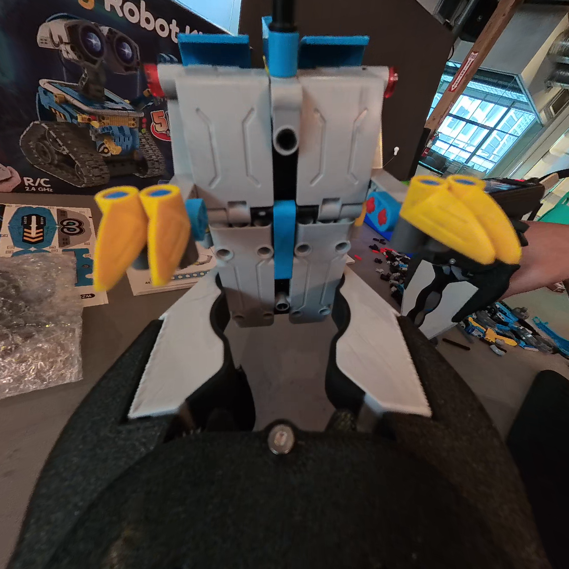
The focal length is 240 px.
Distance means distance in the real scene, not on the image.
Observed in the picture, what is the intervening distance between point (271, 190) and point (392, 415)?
74mm

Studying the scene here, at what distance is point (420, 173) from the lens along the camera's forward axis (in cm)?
436.3

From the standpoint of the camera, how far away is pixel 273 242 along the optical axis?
0.311 ft

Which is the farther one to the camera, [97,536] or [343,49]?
[343,49]

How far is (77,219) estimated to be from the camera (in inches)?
11.08

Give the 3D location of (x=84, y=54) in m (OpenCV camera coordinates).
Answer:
(-0.193, -0.222, 0.230)

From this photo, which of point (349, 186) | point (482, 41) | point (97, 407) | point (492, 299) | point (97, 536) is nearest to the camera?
point (97, 536)

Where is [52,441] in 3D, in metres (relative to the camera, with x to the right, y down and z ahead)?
(-0.135, 0.091, 0.139)

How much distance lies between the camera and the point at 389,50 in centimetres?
44.4

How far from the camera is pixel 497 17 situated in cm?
297.4

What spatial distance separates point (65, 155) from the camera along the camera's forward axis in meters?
0.28

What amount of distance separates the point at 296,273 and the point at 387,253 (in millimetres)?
505

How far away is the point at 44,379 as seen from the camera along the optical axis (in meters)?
0.14

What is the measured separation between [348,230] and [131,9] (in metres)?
0.32

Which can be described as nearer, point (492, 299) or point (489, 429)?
point (489, 429)

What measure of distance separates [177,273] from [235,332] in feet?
0.32

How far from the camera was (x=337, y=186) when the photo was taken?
81mm

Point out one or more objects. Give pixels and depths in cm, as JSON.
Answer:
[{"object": "booklet", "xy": [184, 281], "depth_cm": 26.6}, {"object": "dark kit box", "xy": [77, 108], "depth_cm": 25.4}, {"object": "sticker sheet", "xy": [46, 228], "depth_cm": 25.4}]
